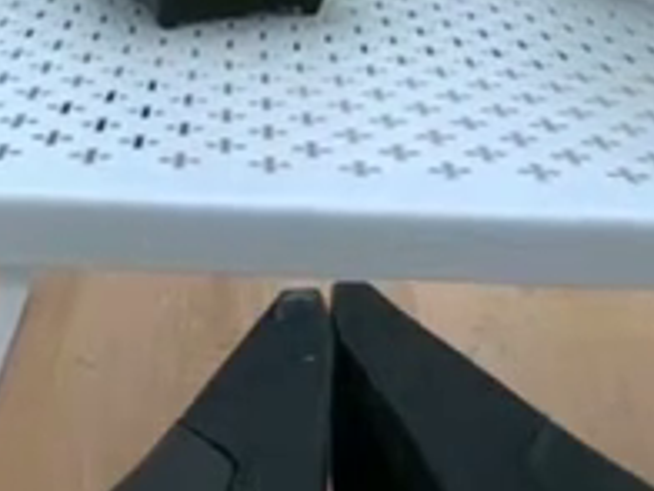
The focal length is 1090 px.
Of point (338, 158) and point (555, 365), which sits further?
point (555, 365)

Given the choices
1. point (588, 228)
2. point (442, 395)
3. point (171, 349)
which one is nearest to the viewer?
point (442, 395)

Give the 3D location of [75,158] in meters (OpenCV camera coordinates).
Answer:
(-0.048, -0.016, 0.200)

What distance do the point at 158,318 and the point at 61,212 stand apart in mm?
248

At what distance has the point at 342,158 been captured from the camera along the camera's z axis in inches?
8.24

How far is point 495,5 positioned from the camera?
317mm

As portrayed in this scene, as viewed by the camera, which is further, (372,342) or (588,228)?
(588,228)

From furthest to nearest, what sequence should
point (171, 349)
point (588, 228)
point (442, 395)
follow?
point (171, 349) > point (588, 228) > point (442, 395)

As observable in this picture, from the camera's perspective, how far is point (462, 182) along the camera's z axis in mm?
204

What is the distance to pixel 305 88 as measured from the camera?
0.243 m

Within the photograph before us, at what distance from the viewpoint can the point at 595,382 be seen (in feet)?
1.396

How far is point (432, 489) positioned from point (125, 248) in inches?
5.06

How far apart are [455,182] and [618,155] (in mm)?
41

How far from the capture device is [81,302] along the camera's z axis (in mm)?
437

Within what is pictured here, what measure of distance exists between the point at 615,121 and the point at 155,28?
117 mm

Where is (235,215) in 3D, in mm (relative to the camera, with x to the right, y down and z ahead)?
(-16, -5, 189)

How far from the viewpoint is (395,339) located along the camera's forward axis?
0.299ft

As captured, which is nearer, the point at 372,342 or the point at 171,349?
the point at 372,342

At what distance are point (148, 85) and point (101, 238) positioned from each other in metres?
0.059

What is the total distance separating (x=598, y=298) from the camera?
475mm

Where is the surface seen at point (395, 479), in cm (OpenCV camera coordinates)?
(0.4, 1.6, 7.7)

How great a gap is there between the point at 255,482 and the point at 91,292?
387 millimetres

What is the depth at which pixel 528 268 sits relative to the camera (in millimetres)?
201
